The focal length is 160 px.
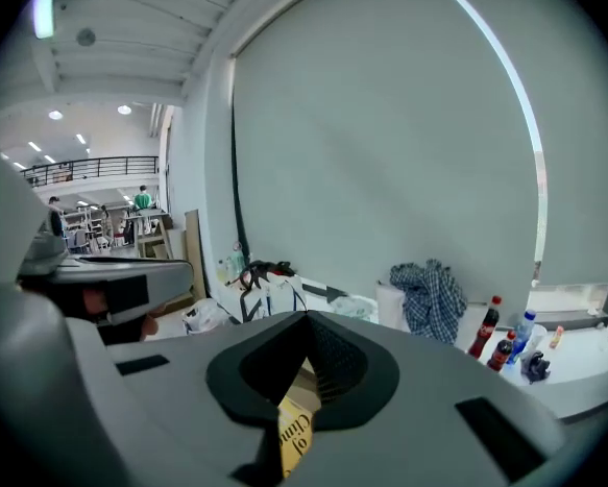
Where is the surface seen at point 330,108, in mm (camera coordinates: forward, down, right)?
(561, -602, 117)

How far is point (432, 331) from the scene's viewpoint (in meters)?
0.32

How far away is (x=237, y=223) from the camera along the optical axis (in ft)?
4.21

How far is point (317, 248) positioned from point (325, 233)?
98mm

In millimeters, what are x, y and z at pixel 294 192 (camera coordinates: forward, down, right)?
(805, -272, -50)

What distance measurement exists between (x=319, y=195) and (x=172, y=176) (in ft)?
9.58

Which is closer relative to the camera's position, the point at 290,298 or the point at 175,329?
the point at 290,298

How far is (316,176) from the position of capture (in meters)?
0.69

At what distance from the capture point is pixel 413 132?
1.295ft

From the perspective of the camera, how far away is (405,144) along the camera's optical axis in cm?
42.4

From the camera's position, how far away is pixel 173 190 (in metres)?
2.16

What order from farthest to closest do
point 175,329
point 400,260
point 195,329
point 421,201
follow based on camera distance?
point 175,329 > point 195,329 > point 400,260 > point 421,201

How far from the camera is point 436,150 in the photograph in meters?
0.36

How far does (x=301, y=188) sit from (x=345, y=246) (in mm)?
366

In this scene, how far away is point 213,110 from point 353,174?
4.300 ft

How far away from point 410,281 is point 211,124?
1614 millimetres

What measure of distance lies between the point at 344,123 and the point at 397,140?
23.9 centimetres

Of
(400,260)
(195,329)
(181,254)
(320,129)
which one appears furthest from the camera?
(181,254)

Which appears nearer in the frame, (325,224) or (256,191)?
(325,224)

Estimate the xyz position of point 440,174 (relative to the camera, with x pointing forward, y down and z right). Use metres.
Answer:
(0.378, -0.214, 0.437)

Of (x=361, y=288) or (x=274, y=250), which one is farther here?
(x=274, y=250)

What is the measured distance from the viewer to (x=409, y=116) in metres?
0.38

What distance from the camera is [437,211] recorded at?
41.0 centimetres
